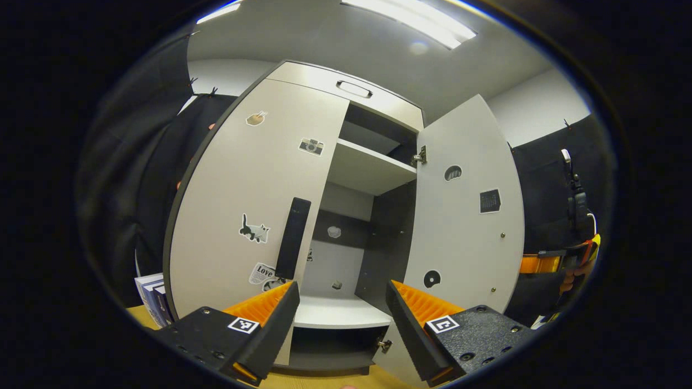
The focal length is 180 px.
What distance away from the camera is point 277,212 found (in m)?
0.286

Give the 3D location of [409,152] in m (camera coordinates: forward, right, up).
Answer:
(0.536, 0.204, 0.153)

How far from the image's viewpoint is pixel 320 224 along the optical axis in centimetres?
63.2

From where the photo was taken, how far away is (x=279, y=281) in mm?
254

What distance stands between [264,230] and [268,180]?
100 mm

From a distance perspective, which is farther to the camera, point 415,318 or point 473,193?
point 473,193

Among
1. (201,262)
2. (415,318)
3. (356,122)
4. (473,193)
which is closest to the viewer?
(415,318)

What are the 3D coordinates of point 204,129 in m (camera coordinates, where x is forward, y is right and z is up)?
(0.688, -0.779, 0.412)

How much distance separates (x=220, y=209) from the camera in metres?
0.247

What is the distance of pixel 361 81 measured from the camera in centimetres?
49.0

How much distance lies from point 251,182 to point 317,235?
0.394 m

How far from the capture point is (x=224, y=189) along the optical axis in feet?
0.844

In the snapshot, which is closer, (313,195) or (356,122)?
(313,195)

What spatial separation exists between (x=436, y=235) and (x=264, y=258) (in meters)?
0.334

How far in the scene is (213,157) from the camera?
26.0 centimetres

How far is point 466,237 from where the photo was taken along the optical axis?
0.840ft

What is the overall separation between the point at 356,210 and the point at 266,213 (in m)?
0.451

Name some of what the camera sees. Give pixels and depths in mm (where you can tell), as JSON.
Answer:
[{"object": "ceiling strip lamps", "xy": [409, 19]}, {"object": "cabinet", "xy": [372, 238], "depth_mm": 627}]
